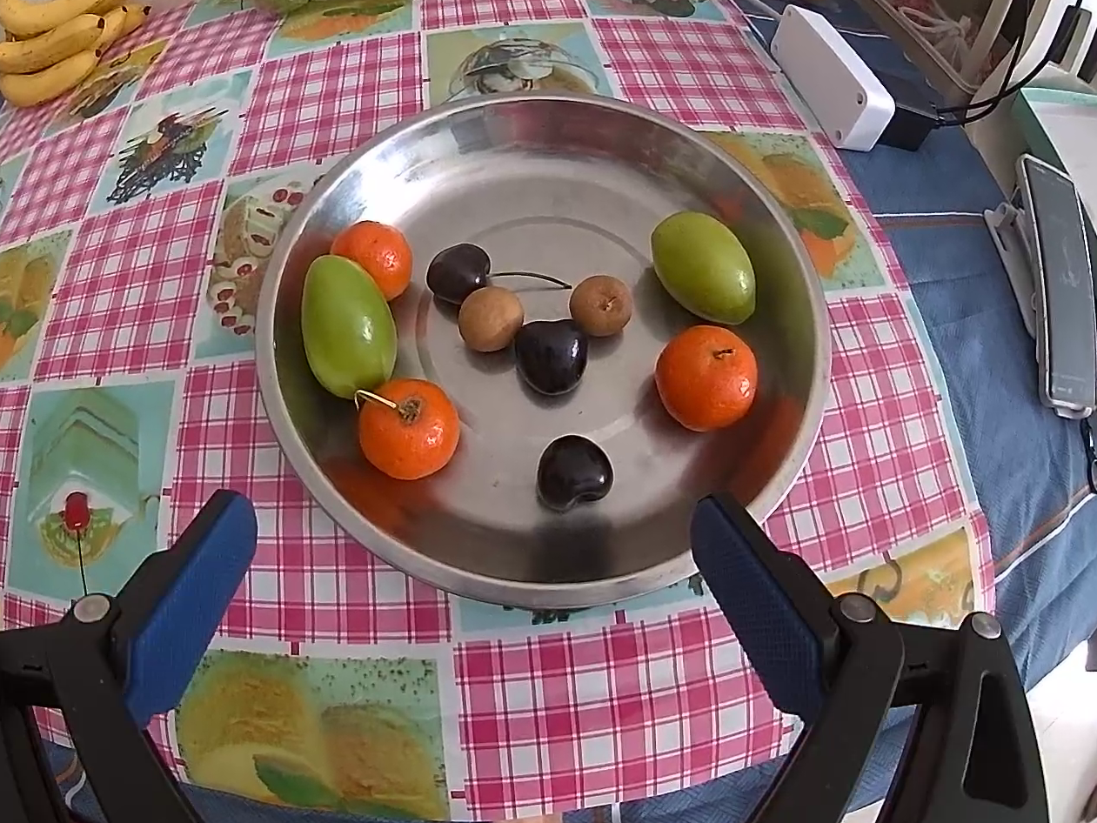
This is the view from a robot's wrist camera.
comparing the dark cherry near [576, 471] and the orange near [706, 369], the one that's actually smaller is the dark cherry.
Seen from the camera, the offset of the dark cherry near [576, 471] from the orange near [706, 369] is 0.049 m left, 0.036 m down and 0.002 m forward.
